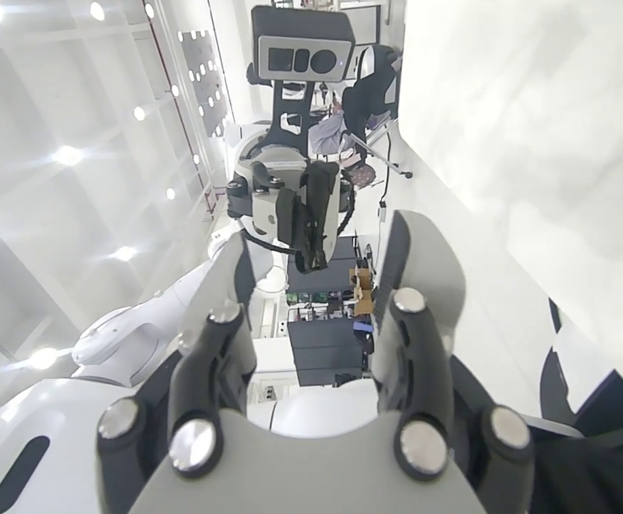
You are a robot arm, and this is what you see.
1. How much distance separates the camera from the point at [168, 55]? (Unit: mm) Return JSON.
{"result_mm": 6201}
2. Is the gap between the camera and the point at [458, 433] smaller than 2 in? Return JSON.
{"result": false}
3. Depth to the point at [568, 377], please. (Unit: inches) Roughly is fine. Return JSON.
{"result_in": 25}
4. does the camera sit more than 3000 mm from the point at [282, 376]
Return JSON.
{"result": true}
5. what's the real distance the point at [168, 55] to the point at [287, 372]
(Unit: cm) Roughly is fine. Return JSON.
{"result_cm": 693}
